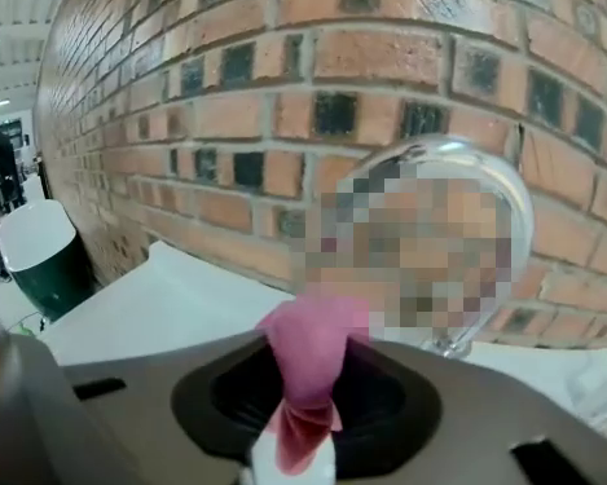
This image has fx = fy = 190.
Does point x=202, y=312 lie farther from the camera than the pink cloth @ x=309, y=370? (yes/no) Yes.
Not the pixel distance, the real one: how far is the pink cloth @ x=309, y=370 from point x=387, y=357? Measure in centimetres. I'd say 3.5 cm.
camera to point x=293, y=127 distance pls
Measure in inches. About 7.0 in.
